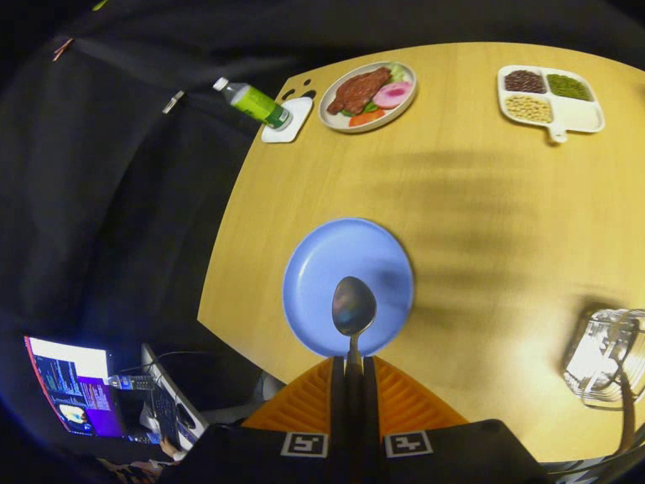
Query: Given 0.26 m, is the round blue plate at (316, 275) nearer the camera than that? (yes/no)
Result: no
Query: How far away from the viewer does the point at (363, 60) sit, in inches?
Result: It's roughly 21.0 in from the lens.
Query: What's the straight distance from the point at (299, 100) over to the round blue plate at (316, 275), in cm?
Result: It comes to 50.7 cm.
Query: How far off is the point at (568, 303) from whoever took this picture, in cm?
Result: I'd estimate 19.7 cm.
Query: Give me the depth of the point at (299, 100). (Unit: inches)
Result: Its depth is about 23.8 in.
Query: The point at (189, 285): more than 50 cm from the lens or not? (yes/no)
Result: yes
